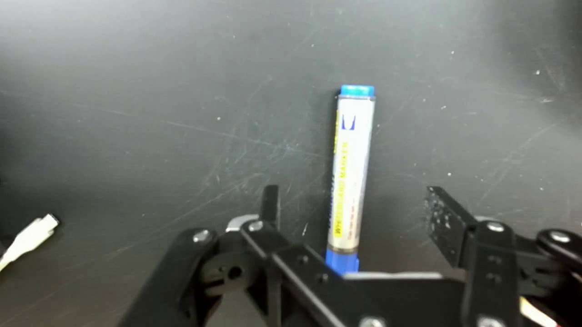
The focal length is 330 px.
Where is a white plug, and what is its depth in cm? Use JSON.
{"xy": [34, 240], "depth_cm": 19.3}
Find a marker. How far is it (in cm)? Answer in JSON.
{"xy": [353, 167], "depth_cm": 17.9}
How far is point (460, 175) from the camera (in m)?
0.195
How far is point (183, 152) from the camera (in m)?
0.188
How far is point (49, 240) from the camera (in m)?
0.198
